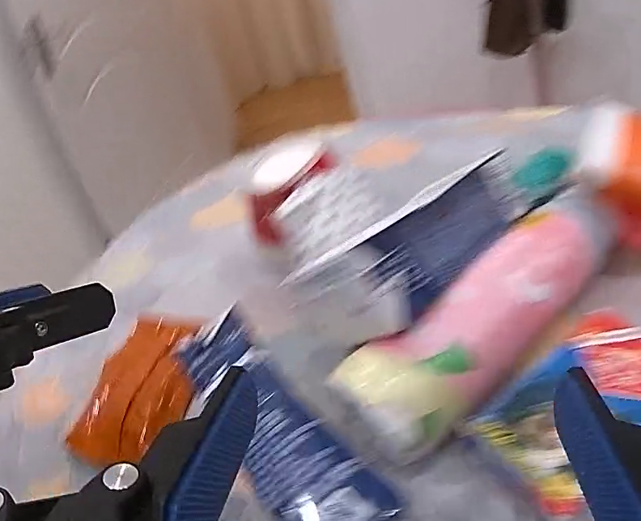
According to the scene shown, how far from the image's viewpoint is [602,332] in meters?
0.19

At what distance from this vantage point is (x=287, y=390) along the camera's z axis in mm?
181

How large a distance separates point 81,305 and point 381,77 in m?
1.78

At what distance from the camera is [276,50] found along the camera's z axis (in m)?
3.23

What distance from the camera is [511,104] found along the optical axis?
1663 millimetres

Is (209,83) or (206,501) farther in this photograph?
(209,83)

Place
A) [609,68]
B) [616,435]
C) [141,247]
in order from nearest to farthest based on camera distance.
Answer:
1. [616,435]
2. [141,247]
3. [609,68]

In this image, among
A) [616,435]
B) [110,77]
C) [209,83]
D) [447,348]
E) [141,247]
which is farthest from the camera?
[209,83]

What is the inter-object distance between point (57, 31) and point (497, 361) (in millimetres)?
1741

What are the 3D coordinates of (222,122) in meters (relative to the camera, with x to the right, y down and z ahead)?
(-0.517, -0.697, 2.474)

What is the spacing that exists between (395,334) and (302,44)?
11.059 feet

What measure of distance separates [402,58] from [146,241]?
1531 millimetres

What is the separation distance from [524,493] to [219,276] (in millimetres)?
246

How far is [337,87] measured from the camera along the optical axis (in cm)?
289.3

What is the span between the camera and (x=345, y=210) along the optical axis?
0.26m

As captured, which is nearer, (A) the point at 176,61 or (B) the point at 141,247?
(B) the point at 141,247

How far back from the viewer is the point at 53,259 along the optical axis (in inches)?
61.53

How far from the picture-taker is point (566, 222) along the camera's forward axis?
21.5 cm

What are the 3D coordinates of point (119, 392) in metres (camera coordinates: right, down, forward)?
(-0.118, 0.074, 0.264)

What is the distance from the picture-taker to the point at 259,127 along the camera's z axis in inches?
107.21

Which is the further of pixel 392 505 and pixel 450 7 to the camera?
pixel 450 7

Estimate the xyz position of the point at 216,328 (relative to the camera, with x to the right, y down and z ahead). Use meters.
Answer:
(-0.047, 0.030, 0.217)

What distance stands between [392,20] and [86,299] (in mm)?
1716
